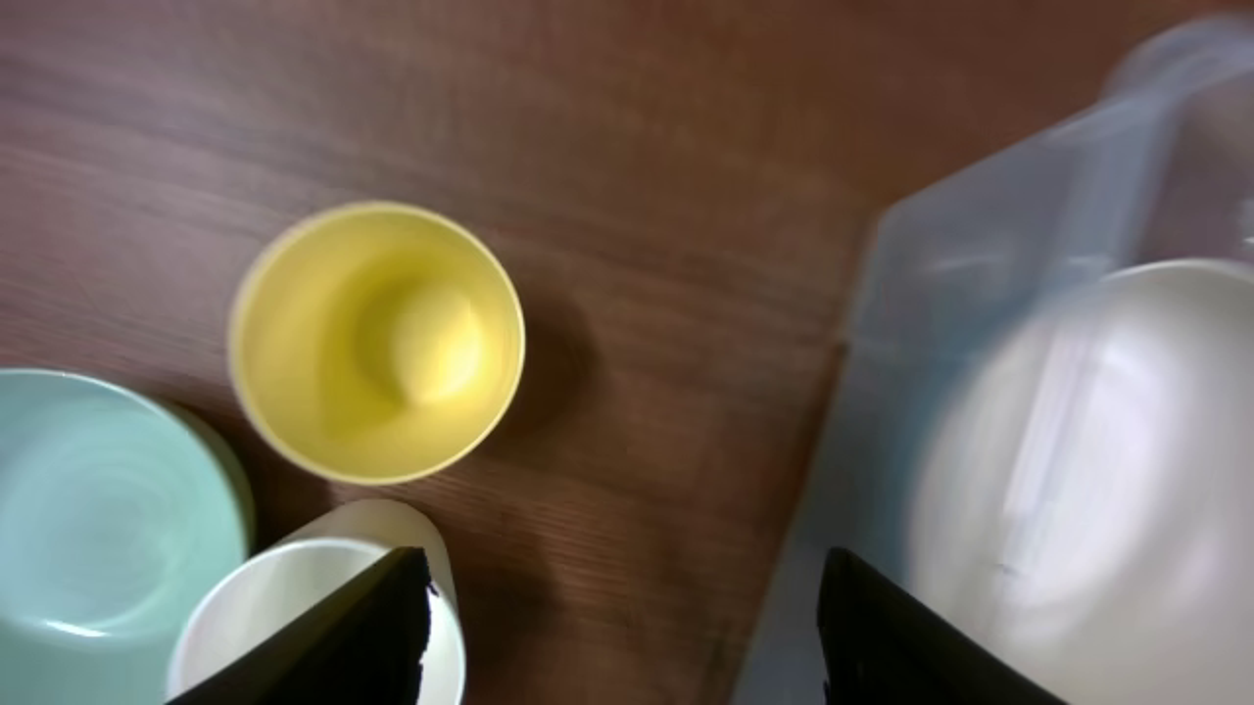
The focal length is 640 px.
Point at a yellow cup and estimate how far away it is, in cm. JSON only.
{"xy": [377, 316], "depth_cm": 24.6}
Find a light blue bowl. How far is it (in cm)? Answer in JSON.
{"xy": [124, 488], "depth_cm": 23.3}
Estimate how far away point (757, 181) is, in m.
0.28
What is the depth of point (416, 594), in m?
0.09
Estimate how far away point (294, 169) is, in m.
0.24
